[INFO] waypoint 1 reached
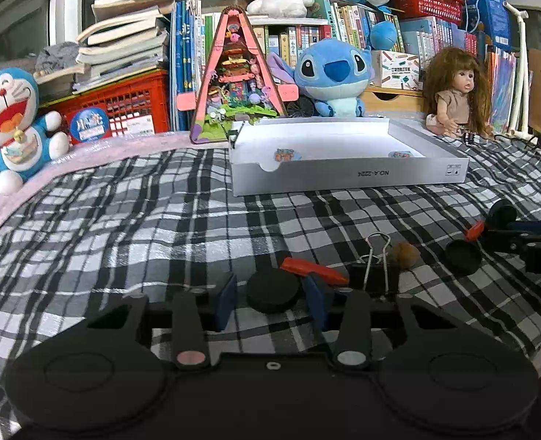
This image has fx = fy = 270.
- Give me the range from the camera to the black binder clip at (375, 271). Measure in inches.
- About 6.5 inches.
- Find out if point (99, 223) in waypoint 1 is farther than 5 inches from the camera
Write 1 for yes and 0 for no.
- 1
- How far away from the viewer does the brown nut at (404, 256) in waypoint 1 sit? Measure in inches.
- About 6.7 inches.
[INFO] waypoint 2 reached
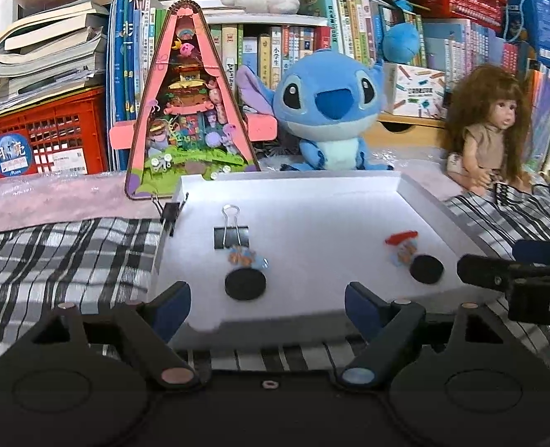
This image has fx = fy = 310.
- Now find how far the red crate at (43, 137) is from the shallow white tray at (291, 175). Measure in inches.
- About 15.6 inches.
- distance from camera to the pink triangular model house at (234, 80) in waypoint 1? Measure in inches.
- About 17.2 inches.
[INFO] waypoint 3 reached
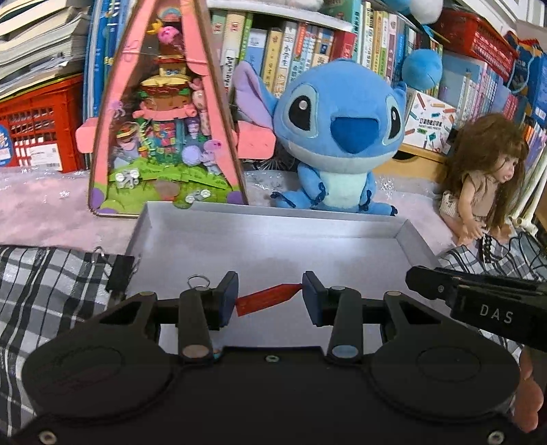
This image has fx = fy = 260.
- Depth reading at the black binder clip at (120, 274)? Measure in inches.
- About 6.1 inches.
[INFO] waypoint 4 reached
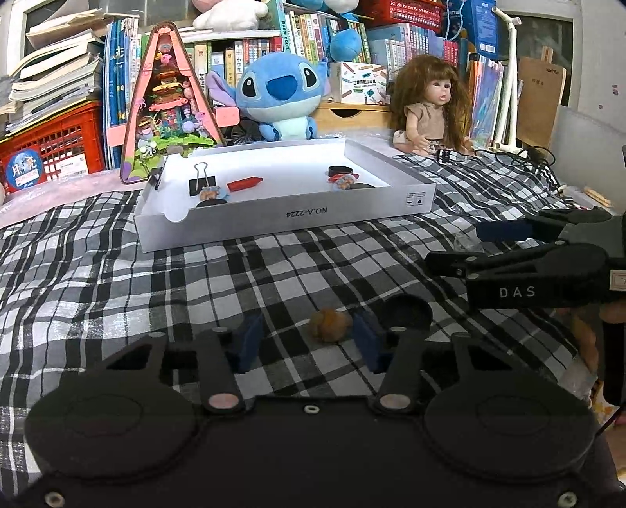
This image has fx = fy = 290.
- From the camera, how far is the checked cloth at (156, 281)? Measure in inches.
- About 7.6 inches.
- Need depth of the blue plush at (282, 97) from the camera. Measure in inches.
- About 16.1 inches.
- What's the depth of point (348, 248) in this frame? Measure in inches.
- About 9.3 inches.
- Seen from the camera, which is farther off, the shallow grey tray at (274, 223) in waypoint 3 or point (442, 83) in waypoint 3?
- Point (442, 83) in waypoint 3.
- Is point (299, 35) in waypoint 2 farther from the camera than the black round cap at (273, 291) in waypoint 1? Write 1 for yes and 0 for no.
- 1
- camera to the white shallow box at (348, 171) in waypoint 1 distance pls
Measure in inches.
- About 10.5 inches.
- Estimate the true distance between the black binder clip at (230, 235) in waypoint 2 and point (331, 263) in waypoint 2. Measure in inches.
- About 3.8 inches.
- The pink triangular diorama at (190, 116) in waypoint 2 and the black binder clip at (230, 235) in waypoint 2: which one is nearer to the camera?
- The black binder clip.
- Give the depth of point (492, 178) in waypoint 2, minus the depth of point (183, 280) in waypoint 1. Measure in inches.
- 11.5 inches.
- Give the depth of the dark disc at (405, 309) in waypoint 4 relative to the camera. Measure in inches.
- About 6.9 inches.
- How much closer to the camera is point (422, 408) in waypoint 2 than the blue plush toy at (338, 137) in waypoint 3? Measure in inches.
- 7.0 inches.
